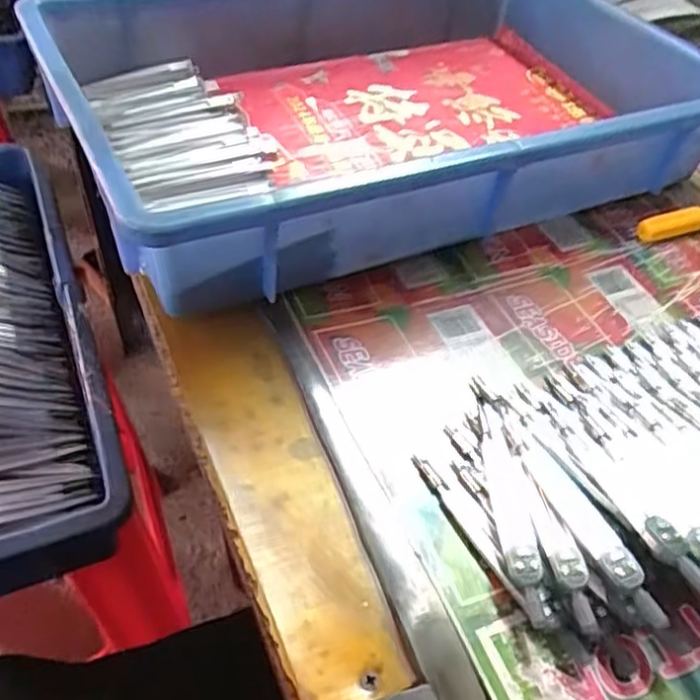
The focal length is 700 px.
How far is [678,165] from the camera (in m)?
0.487

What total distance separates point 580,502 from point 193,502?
2.647ft

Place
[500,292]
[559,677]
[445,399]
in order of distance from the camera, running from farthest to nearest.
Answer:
[500,292] > [445,399] > [559,677]

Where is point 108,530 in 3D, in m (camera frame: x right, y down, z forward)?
(-0.143, 0.107, 0.414)

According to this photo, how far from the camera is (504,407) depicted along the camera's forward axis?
35.1 cm

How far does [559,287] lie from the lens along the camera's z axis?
42.8 centimetres

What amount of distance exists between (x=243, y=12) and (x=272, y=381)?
0.304 m

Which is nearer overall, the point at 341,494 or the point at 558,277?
the point at 341,494

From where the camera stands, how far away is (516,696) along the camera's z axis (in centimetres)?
26.2

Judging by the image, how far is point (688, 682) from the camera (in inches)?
10.75

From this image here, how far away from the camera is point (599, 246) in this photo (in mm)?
460

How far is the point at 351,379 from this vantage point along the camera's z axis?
1.201ft

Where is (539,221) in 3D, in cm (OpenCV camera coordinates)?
(12.6, -8.5, 46.1)

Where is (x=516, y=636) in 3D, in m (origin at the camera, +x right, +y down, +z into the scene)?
(0.067, 0.114, 0.278)

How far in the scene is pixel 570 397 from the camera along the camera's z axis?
1.173ft

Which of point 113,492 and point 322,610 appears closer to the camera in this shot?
point 322,610

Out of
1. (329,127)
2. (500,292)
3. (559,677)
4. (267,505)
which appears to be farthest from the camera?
(329,127)

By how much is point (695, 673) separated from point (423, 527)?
121 mm

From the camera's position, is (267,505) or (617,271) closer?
(267,505)

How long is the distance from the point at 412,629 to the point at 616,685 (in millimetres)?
82

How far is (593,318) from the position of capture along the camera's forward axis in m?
0.414

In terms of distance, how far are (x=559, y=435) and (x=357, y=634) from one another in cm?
13.3

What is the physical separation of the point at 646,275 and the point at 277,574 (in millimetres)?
302
